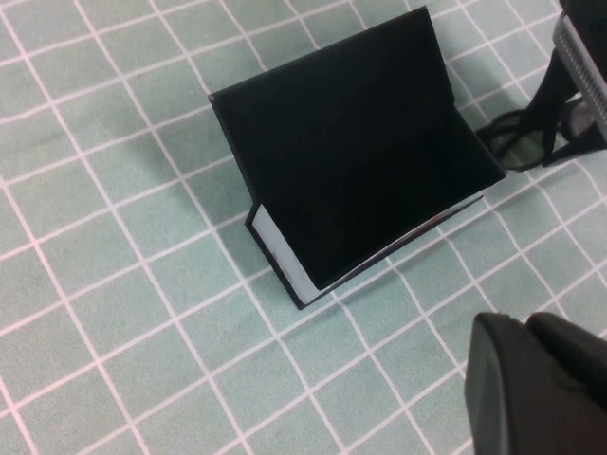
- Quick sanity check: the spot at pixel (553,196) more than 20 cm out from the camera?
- yes
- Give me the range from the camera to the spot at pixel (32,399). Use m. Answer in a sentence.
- The depth of the spot at pixel (32,399) is 0.304 m.
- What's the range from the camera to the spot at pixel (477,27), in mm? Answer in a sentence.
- In this image, the depth of the spot at pixel (477,27) is roughly 482 mm.
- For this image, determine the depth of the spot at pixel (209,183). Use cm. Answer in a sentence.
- From where the picture was taken, the spot at pixel (209,183) is about 37.3 cm away.
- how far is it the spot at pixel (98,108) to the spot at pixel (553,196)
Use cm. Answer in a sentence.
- The distance of the spot at pixel (98,108) from the spot at pixel (553,196) is about 33.4 cm.
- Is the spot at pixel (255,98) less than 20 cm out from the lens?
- no
